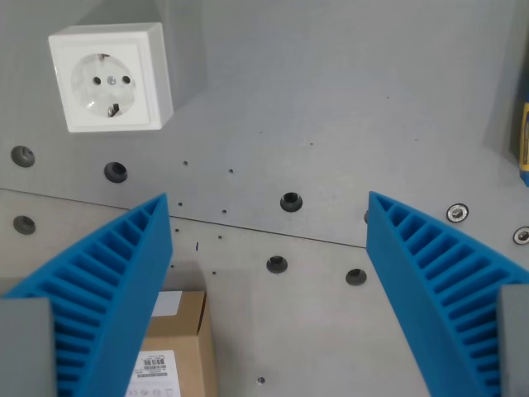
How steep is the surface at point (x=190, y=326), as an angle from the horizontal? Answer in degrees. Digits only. 89
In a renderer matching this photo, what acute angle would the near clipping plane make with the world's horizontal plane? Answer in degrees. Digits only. 26
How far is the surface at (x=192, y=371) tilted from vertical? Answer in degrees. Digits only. 88
